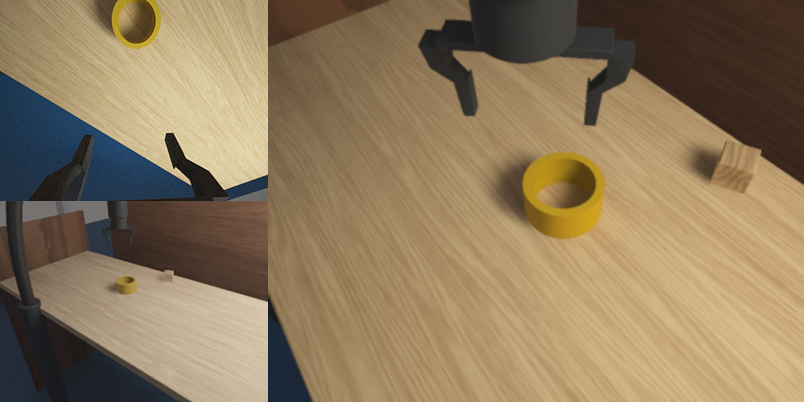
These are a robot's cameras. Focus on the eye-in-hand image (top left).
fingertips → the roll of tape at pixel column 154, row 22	0.237 metres
